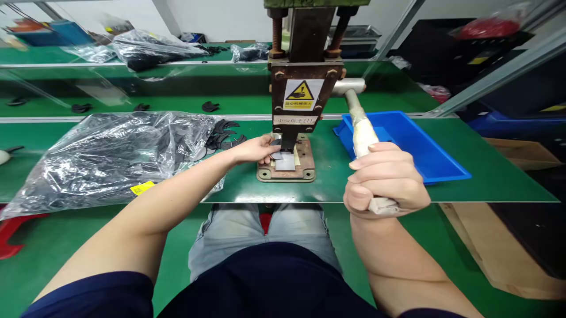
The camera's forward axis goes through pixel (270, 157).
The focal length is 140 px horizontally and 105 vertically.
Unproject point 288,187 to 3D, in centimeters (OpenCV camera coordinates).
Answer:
(5.2, 11.3, 39.7)

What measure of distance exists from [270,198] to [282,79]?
34.2 cm

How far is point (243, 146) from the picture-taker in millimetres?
313

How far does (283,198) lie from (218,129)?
39.5 centimetres

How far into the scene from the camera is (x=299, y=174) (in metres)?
0.380

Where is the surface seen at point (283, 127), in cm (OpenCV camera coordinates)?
(2.6, -7.6, 26.5)

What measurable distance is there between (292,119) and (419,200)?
20.1 cm

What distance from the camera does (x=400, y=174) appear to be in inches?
5.31

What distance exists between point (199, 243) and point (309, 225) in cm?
34.9

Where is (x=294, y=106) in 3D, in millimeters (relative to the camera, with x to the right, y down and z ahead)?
(36, -101, 207)

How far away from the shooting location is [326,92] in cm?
18.5

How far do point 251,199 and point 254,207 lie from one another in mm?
234

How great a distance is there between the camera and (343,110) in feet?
3.173

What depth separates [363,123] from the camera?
19.3 centimetres

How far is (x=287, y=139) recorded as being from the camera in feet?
1.031

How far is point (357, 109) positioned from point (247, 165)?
334 millimetres

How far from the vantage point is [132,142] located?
0.467m

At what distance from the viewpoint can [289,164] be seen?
374mm
